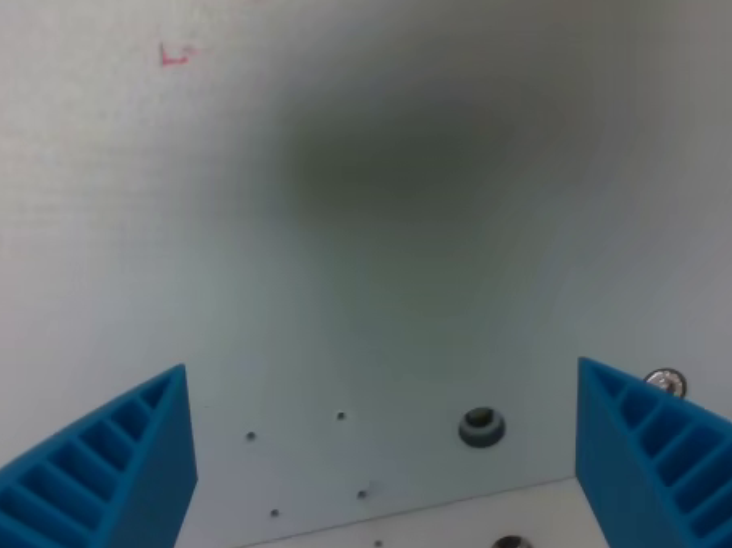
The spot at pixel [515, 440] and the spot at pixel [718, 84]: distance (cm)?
15.0 centimetres
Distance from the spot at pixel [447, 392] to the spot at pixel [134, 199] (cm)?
13.7 centimetres
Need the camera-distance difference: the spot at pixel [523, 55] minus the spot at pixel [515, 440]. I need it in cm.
-5.1 centimetres
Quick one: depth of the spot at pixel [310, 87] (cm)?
33.5 centimetres
